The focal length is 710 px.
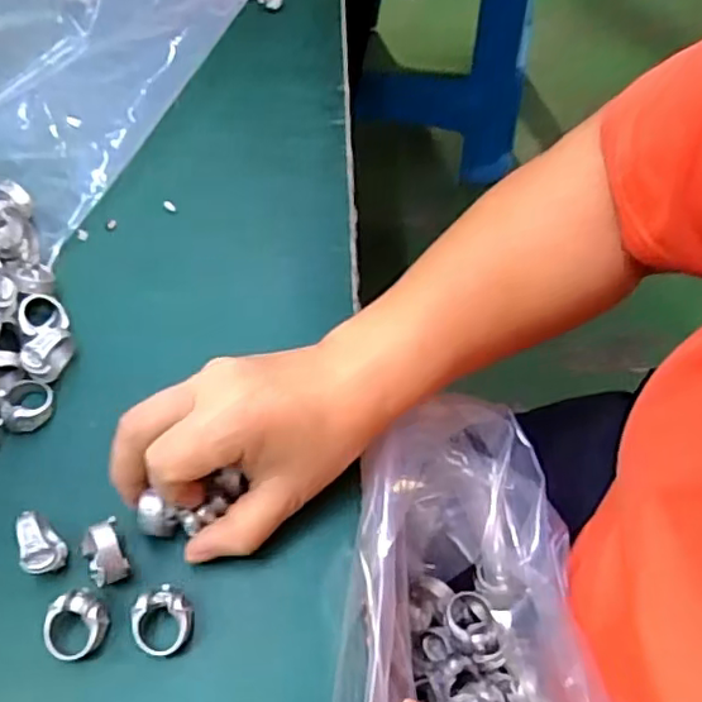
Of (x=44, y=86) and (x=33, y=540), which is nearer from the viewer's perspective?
(x=33, y=540)

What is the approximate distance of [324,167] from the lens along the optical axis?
456mm

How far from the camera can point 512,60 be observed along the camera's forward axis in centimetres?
127.7

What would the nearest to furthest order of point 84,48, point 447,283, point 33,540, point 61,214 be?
point 33,540, point 447,283, point 61,214, point 84,48

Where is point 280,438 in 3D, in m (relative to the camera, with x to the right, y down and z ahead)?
(-0.030, 0.037, 0.288)

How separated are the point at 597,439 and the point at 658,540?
0.627ft

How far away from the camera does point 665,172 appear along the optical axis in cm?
30.9

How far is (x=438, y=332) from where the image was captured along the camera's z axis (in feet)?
1.095

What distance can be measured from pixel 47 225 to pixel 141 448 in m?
0.199

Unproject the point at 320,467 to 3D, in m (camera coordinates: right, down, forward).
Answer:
(-0.014, 0.052, 0.307)

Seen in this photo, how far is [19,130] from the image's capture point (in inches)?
17.48

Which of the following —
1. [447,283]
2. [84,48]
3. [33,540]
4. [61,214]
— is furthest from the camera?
[84,48]

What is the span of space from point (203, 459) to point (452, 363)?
12.8cm

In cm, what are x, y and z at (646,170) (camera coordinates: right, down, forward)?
(11.8, -7.2, 31.6)

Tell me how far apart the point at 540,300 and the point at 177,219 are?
21.8 cm

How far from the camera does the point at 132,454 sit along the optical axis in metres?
0.289

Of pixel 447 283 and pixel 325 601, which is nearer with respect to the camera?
pixel 325 601

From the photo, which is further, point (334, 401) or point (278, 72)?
point (278, 72)

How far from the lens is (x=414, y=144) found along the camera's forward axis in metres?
1.256

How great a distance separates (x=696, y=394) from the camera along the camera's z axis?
261 mm

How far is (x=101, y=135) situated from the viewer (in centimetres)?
43.3

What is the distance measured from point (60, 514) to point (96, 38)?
12.90 inches

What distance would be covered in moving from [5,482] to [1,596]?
58 millimetres
